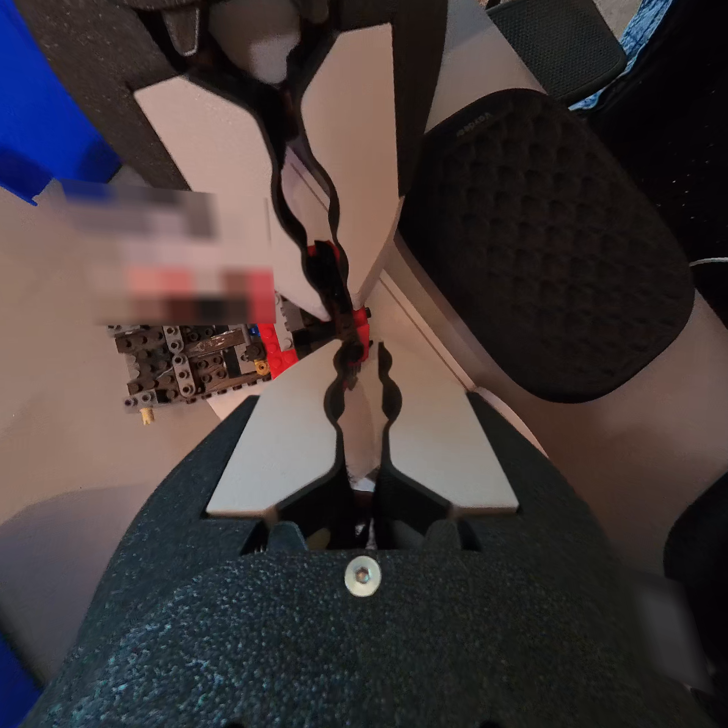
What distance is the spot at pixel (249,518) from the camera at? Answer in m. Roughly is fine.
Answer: 0.06 m
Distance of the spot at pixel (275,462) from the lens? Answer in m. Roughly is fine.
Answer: 0.07 m
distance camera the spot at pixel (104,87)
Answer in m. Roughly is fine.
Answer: 0.07 m
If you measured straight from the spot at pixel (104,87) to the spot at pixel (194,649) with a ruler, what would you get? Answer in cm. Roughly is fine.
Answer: 12 cm
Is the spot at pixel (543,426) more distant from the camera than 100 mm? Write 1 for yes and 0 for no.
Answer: 1
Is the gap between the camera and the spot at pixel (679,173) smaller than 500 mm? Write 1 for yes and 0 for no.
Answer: 1
